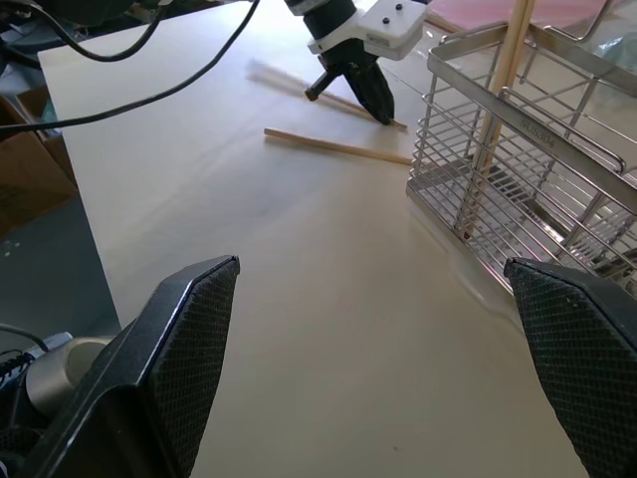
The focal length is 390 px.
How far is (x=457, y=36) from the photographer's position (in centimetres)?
26.9

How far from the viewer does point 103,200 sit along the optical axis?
15.42 inches

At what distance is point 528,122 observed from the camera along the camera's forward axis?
210 mm

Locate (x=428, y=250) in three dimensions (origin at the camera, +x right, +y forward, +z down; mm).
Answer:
(99, 336, 11)

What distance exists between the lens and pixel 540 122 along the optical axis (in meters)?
0.20

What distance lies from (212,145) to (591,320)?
423 mm

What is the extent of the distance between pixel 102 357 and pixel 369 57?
38.7 centimetres

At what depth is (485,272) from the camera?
312mm

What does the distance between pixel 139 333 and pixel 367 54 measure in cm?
37.7

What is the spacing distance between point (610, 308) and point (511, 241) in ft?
0.94

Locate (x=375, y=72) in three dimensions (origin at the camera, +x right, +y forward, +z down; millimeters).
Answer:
(65, 402, -171)

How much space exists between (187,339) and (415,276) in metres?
0.27

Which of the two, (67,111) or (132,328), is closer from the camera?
(132,328)

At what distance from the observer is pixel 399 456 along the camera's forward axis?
23.0 cm

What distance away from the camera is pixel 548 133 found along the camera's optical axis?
20.0 cm

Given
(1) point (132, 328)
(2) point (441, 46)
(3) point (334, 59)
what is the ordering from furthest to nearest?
1. (3) point (334, 59)
2. (2) point (441, 46)
3. (1) point (132, 328)

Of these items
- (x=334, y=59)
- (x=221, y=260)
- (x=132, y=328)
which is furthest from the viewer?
(x=334, y=59)

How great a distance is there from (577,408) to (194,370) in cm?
7.0

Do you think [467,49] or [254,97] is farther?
[254,97]

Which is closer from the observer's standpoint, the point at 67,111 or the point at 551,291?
the point at 551,291

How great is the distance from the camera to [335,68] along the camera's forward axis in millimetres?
401

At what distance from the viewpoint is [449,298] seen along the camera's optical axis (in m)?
0.30

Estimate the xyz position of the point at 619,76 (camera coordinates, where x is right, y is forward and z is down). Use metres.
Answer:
(0.185, 0.234, -0.098)
